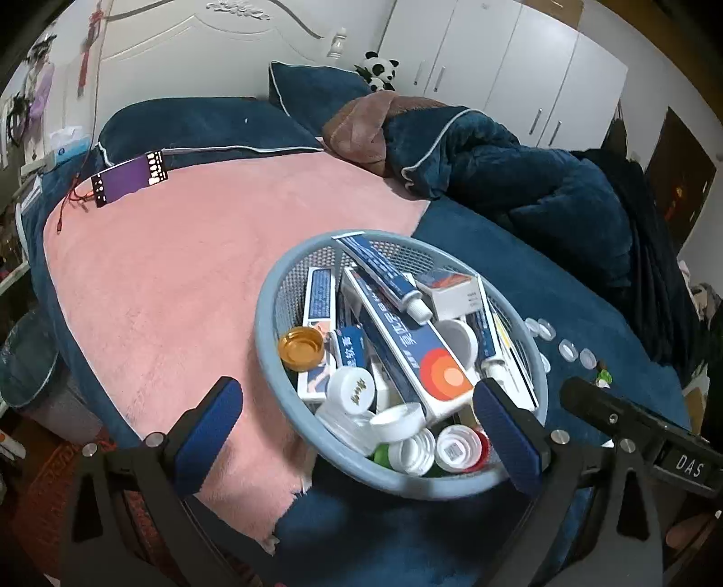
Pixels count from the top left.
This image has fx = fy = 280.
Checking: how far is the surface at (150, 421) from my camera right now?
16.2cm
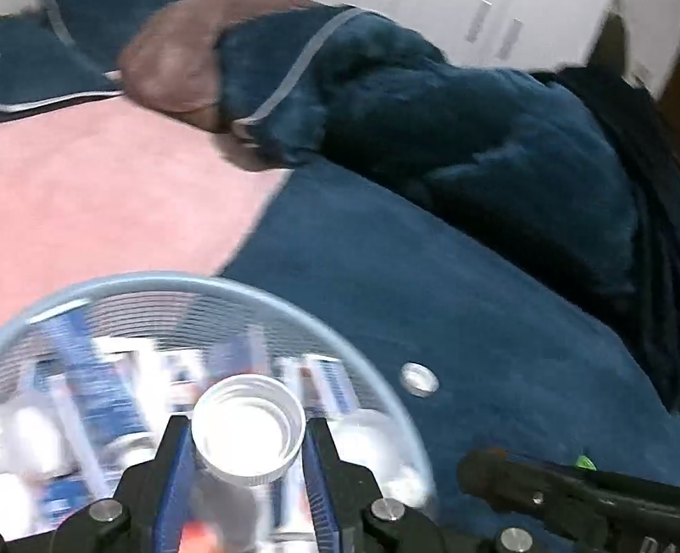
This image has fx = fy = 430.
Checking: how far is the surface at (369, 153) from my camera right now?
74.8cm
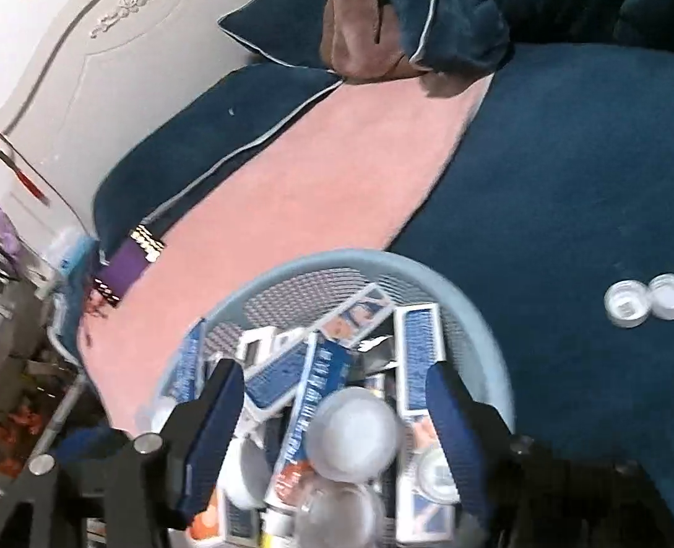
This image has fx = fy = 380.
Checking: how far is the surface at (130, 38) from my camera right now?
79.0cm
